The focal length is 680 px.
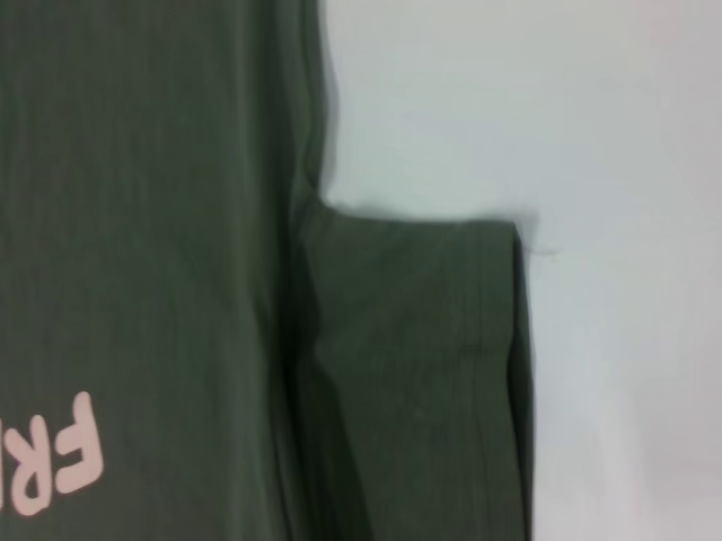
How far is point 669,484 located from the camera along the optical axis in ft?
0.734

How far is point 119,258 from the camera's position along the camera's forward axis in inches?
14.42

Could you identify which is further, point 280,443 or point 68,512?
point 68,512

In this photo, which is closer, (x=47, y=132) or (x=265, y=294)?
(x=265, y=294)

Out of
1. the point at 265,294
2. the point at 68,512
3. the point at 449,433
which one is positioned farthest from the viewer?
the point at 68,512

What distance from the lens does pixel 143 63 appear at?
387 mm

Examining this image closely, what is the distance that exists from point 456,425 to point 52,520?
22.8cm

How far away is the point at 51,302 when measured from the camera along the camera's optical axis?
15.20 inches

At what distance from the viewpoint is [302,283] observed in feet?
0.994

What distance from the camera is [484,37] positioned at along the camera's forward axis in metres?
0.287

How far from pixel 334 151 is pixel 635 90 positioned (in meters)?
0.129

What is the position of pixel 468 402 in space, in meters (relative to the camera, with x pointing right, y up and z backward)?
(0.038, -0.049, -0.259)

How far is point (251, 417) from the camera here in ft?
0.944

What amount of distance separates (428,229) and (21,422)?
0.846 ft

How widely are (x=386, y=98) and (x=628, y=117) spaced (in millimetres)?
104

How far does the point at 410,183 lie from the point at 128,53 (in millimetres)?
206

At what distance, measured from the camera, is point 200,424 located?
31.9 centimetres

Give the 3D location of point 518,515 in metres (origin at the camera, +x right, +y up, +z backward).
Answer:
(0.053, -0.086, -0.244)

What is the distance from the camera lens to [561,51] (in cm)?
26.9

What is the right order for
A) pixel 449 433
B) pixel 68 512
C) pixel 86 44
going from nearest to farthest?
pixel 449 433 < pixel 68 512 < pixel 86 44

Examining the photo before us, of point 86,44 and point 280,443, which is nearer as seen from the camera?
point 280,443

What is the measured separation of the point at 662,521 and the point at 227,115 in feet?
0.862

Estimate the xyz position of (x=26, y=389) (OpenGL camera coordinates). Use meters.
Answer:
(-0.189, -0.065, -0.383)
